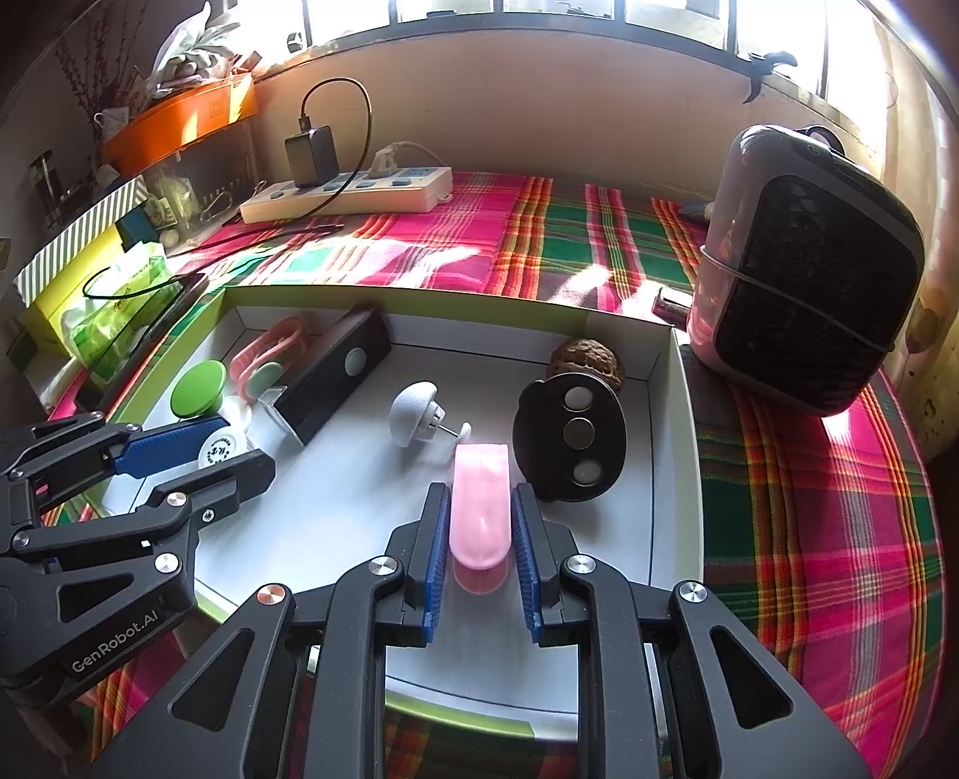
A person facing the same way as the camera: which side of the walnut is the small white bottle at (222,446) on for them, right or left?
left
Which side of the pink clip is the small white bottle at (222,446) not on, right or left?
right
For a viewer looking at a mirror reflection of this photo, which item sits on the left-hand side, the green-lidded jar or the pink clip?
the pink clip
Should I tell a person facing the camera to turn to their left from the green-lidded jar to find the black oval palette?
yes
